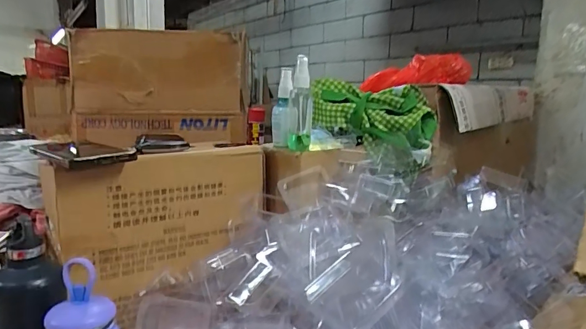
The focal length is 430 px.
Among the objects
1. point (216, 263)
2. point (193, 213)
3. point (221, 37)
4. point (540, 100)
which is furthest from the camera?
point (540, 100)

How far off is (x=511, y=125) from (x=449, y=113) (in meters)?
0.22

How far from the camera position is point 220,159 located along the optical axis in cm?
62.8

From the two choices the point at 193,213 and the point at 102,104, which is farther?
the point at 102,104

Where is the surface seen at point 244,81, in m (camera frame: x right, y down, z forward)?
(-0.103, -0.173, 0.906)

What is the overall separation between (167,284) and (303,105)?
32.2 cm

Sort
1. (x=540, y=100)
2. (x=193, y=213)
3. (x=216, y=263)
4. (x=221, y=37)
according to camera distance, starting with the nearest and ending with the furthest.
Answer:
(x=216, y=263), (x=193, y=213), (x=221, y=37), (x=540, y=100)

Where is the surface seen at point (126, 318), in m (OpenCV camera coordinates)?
(-0.219, 0.204, 0.570)

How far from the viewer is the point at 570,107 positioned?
905 millimetres

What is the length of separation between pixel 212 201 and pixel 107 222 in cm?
14.2

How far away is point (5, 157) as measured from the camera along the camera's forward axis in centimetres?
64.4

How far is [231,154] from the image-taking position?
64.0 cm

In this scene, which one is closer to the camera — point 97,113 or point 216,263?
point 216,263

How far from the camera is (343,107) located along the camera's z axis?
2.369ft

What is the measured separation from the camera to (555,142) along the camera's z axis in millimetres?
935

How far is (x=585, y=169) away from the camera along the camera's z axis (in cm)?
87.8

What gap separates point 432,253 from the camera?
1.783ft

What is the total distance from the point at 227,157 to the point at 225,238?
0.389ft

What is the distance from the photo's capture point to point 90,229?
539 millimetres

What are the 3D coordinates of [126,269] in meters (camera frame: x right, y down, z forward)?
(-0.219, 0.139, 0.570)

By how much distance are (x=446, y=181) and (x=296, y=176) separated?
9.28 inches

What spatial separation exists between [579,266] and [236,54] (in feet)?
2.27
